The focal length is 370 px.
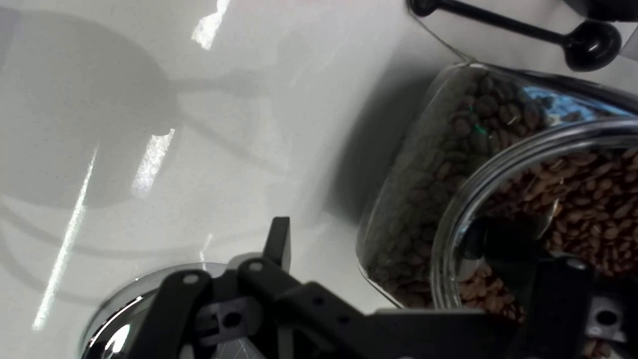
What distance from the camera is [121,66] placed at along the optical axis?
0.175m

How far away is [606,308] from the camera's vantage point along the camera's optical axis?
11.3 centimetres

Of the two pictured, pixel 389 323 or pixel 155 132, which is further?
pixel 155 132

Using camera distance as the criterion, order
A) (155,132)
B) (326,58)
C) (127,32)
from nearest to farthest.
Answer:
1. (127,32)
2. (155,132)
3. (326,58)

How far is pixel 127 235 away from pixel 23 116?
0.079m

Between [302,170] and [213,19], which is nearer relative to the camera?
[213,19]

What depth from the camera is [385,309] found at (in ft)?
0.320

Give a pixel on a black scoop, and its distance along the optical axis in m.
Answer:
(593, 44), 0.285 m

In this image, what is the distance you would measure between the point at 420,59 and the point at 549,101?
10.5 cm

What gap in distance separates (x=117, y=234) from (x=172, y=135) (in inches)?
2.62

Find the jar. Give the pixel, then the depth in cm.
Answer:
[403,218], 18.4 cm

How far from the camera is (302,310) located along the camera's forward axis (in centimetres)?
8.8

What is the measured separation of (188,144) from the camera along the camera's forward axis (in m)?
0.203

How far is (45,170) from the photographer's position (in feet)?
0.592

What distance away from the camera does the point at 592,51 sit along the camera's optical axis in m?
0.286

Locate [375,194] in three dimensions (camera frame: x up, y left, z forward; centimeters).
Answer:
(-0.8, -3.3, 22.7)

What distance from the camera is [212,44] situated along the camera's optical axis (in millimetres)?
186

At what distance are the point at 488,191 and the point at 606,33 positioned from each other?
0.782 feet

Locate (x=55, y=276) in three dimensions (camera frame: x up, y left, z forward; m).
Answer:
(-0.053, 0.149, 0.205)
